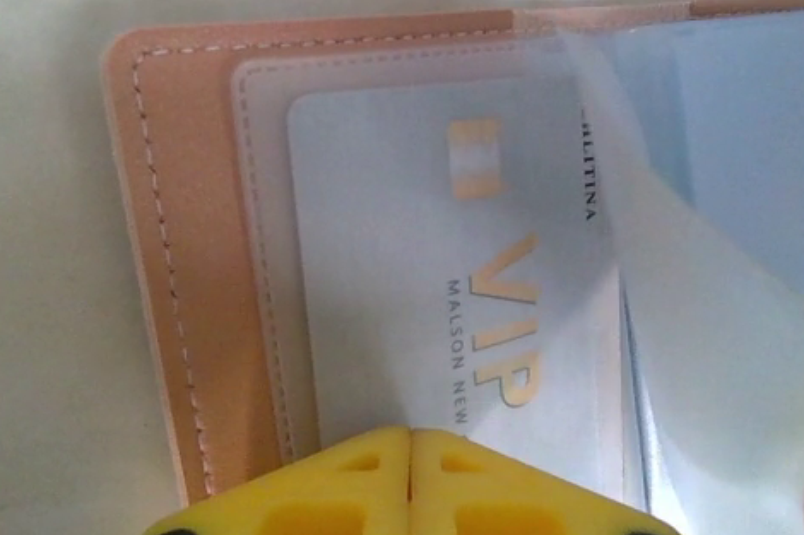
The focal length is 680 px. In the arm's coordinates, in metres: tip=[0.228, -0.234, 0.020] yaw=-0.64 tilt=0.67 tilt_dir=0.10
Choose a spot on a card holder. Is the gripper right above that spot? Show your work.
Card holder: pixel (177, 246)
Going straight down, the gripper lands at: (383, 445)
Offset right in the image ~ -0.030 m
Offset up in the image ~ 0.031 m
Image right, in the arm's axes = (cos(yaw), sin(yaw)) = (cos(-0.64), sin(-0.64)) = (0.802, -0.597)
Image up, in the arm's axes = (-sin(yaw), cos(yaw)) = (0.597, 0.802)
Move = offset right * image right + offset up * image up = -0.030 * (0.802, -0.597) + 0.031 * (0.597, 0.802) = (-0.006, 0.043) m
New position = tip + move = (0.228, -0.234) + (-0.006, 0.043) = (0.222, -0.191) m
Distance to move = sqrt((-0.006)**2 + 0.043**2) = 0.043 m
Lined up (within 0.02 m)? 0.043 >= 0.02, so no
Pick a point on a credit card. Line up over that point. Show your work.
Credit card: pixel (450, 298)
Going straight down, the gripper lands at: (383, 445)
Offset right in the image ~ 0.006 m
Offset up in the image ~ 0.023 m
Image right, in the arm's axes = (cos(yaw), sin(yaw)) = (cos(-0.64), sin(-0.64)) = (0.802, -0.597)
Image up, in the arm's axes = (-sin(yaw), cos(yaw)) = (0.597, 0.802)
Move = offset right * image right + offset up * image up = 0.006 * (0.802, -0.597) + 0.023 * (0.597, 0.802) = (0.019, 0.015) m
New position = tip + move = (0.228, -0.234) + (0.019, 0.015) = (0.247, -0.219) m
Distance to move = sqrt(0.019**2 + 0.015**2) = 0.024 m
Lined up before the move (within 0.02 m)? 0.024 >= 0.02, so no
